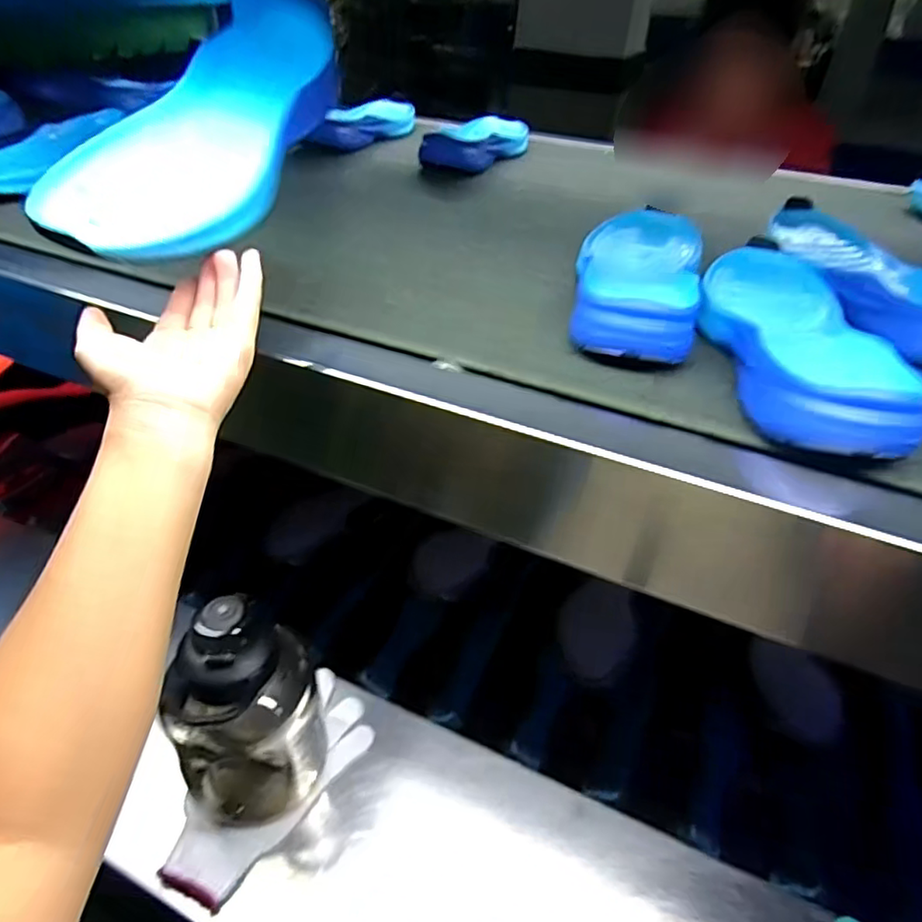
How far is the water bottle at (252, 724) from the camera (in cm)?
51.9
